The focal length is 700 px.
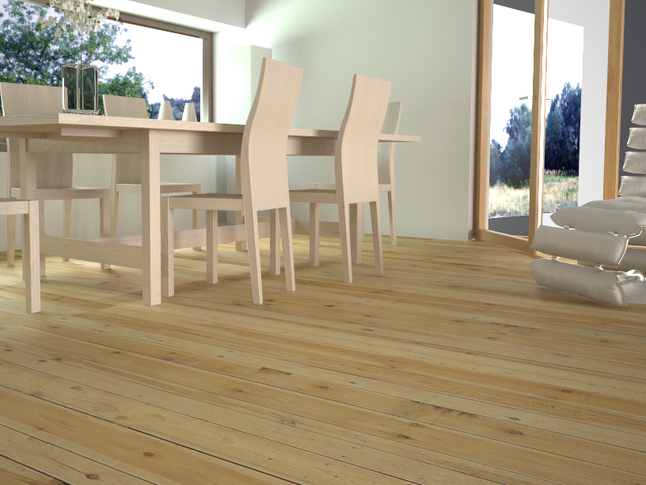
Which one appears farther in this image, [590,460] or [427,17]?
[427,17]

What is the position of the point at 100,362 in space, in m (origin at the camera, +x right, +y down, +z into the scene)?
(-0.66, 0.35, 2.10)

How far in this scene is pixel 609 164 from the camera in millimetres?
4788

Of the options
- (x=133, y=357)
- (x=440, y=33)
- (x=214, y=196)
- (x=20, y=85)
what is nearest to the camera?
(x=133, y=357)

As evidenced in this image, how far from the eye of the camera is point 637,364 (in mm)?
2121

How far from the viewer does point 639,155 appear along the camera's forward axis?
4255 millimetres

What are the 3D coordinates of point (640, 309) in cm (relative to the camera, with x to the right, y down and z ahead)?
(131, 27, 290)

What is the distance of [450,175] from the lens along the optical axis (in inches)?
209

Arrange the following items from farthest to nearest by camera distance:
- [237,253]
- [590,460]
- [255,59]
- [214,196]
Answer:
[255,59]
[237,253]
[214,196]
[590,460]

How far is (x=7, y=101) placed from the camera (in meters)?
3.85

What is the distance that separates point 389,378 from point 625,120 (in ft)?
11.6

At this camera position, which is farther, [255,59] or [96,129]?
[255,59]

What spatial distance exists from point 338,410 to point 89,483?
0.61 meters

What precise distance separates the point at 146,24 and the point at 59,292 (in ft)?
11.2

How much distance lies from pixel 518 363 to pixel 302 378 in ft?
2.17

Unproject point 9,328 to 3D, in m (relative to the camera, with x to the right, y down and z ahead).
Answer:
(-1.11, 0.30, 2.51)

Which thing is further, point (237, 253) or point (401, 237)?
point (401, 237)

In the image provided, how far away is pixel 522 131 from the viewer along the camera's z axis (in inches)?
181

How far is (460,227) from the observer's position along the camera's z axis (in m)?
5.31

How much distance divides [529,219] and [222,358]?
2913 mm

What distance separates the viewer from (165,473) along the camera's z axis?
137cm

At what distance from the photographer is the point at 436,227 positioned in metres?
5.42

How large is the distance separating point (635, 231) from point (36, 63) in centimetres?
423
